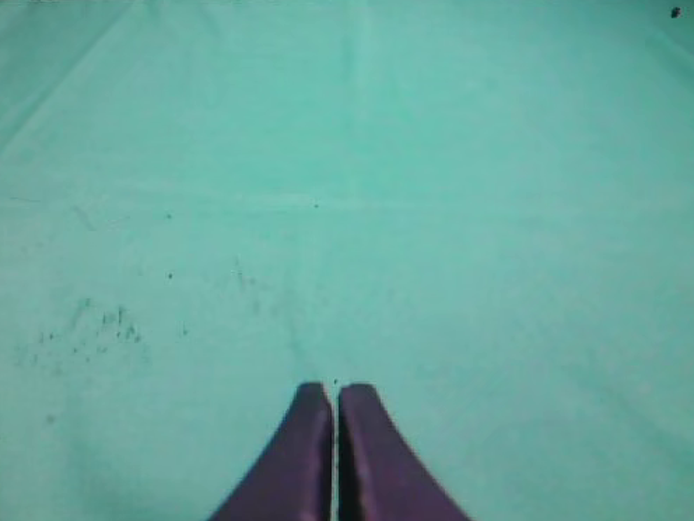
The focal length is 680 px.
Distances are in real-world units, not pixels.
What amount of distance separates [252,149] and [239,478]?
0.24m

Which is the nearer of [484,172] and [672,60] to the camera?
[484,172]

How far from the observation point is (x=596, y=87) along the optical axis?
19.01 inches

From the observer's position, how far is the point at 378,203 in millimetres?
390

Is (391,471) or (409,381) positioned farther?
(409,381)

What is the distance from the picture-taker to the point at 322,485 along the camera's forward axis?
0.279 ft

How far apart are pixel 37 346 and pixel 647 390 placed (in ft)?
0.87

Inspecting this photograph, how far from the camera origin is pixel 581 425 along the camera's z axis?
272mm

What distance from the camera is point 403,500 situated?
8.1 centimetres

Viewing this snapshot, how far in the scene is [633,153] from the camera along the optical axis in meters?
0.42

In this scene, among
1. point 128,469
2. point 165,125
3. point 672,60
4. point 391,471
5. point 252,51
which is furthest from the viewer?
point 252,51

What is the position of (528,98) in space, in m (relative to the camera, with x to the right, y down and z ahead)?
(0.126, -0.113, 0.477)

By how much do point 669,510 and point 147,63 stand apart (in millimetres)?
477

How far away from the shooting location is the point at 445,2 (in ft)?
2.03

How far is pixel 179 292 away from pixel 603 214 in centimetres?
22.7

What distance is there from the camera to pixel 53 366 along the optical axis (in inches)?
12.11

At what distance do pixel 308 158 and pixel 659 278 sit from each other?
8.30 inches

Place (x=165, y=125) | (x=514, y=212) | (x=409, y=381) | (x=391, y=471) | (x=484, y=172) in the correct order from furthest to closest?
(x=165, y=125), (x=484, y=172), (x=514, y=212), (x=409, y=381), (x=391, y=471)

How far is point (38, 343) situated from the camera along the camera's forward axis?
0.32 meters

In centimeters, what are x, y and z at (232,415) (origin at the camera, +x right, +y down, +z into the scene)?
(-4.6, 6.3, 28.3)

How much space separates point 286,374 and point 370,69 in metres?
0.30

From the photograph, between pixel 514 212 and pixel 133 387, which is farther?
pixel 514 212

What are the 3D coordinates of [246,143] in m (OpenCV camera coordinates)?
(-0.066, -0.077, 0.448)
